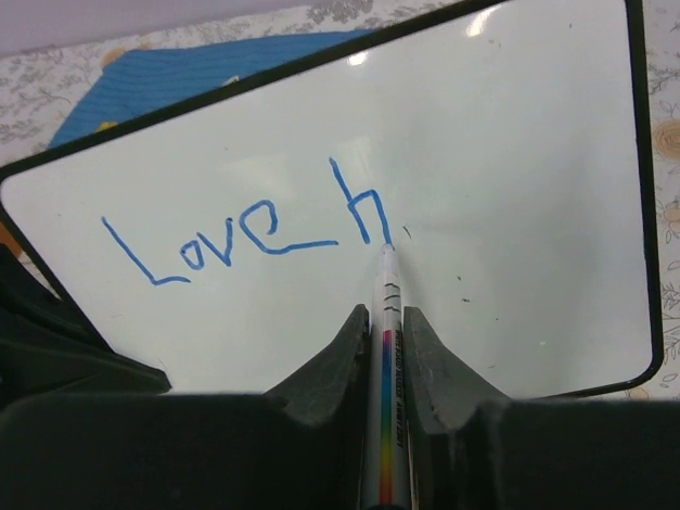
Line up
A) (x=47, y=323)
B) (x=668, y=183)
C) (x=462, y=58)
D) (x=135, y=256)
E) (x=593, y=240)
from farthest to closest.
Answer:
(x=668, y=183) > (x=47, y=323) > (x=135, y=256) > (x=593, y=240) > (x=462, y=58)

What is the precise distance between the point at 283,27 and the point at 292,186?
1.320 ft

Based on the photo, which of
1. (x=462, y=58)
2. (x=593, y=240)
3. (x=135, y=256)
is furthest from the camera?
(x=135, y=256)

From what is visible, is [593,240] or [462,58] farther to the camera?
[593,240]

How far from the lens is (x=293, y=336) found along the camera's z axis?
0.255 metres

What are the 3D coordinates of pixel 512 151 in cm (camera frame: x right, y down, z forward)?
(7.3, -4.4, 19.2)

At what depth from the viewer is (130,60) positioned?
1.913 ft

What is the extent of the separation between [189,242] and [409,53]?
0.137 m

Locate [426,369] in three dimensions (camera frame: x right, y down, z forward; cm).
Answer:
(1.8, 2.3, 9.2)

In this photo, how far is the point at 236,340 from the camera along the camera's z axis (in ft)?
0.861

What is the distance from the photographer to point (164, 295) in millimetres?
259

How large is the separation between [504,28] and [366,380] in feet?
0.478

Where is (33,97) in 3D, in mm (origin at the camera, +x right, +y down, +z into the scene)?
(-397, -206, 656)

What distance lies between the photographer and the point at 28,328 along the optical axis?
268mm

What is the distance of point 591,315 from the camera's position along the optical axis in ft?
0.721

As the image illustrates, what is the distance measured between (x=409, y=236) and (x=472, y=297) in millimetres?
46

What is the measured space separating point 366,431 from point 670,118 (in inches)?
14.60

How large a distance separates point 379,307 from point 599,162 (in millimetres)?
119

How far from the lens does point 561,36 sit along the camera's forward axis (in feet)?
0.559

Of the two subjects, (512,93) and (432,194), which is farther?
(432,194)

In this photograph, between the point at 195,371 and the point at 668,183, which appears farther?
the point at 668,183

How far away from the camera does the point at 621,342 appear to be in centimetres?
22.5

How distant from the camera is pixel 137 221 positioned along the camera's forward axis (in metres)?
0.241
